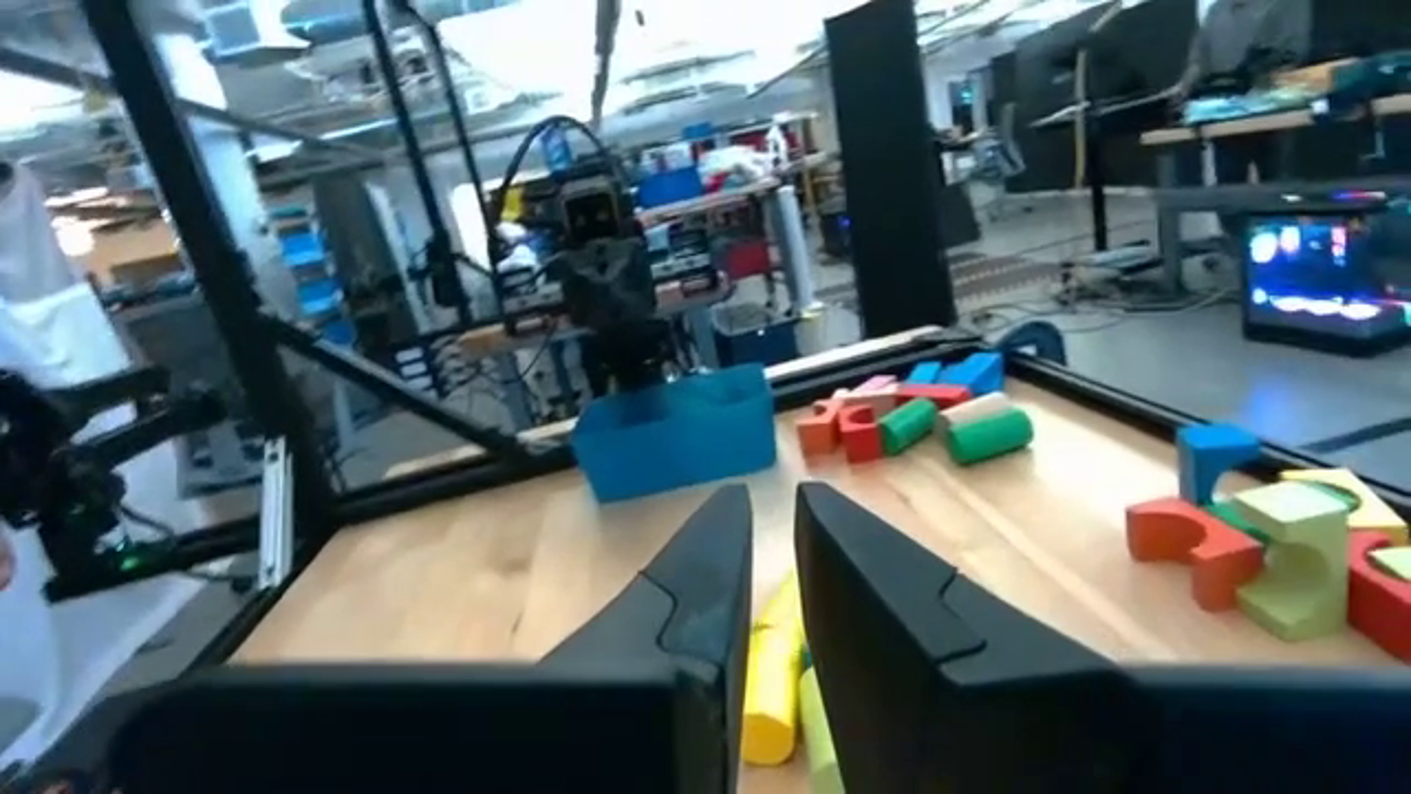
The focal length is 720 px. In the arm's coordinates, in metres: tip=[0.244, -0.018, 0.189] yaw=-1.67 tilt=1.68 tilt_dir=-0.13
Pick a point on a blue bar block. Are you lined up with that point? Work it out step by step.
Blue bar block: at (1218, 448)
Going straight down, the gripper lands: below the picture
Gap right in the picture ~ 0.236 m
Gap up in the picture ~ 0.254 m
Picture right, in the arm's axes = (cos(yaw), sin(yaw)) = (cos(-1.67), sin(-1.67)) = (-0.099, -0.995)
Picture up, in the arm's axes = (-sin(yaw), cos(yaw)) = (0.995, -0.099)
Move = gap right * picture right + gap up * picture up = 0.236 * (-0.099, -0.995) + 0.254 * (0.995, -0.099) = (0.229, -0.260) m
Goal = tip + move = (0.244, -0.018) + (0.229, -0.260) = (0.473, -0.278) m
Length of the move = sqrt(0.229**2 + (-0.260)**2) = 0.346 m
Lined up (within 0.02 m)? 0.346 >= 0.02, so no
